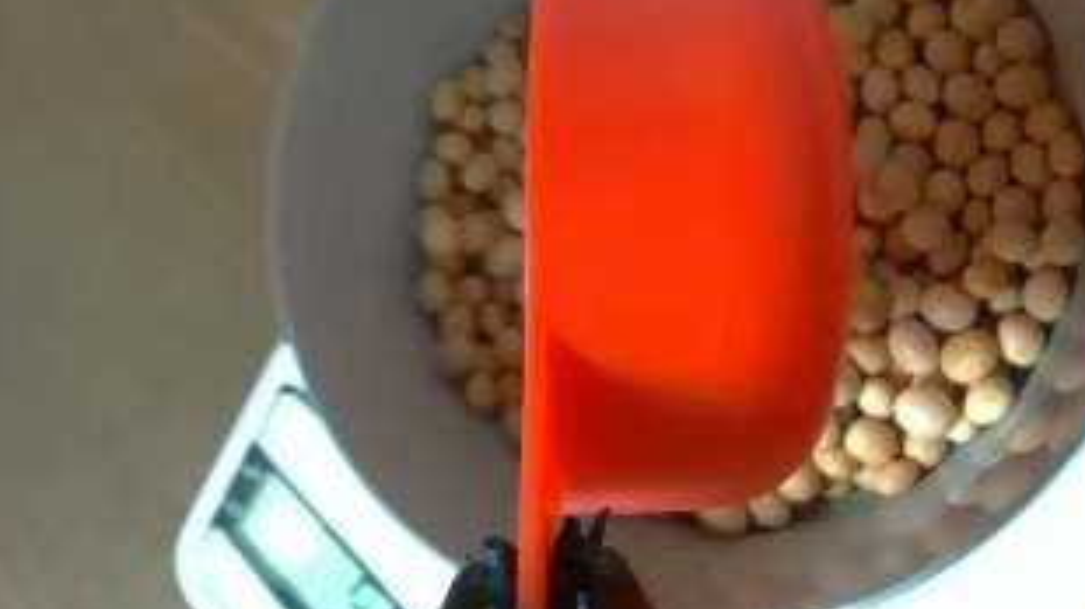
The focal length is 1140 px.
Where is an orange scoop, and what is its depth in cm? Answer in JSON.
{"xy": [687, 89], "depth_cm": 9.8}
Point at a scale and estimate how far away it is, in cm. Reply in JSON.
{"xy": [316, 582], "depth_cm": 23.8}
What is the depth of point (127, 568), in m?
0.29
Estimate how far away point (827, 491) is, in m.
0.16
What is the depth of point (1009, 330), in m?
0.15
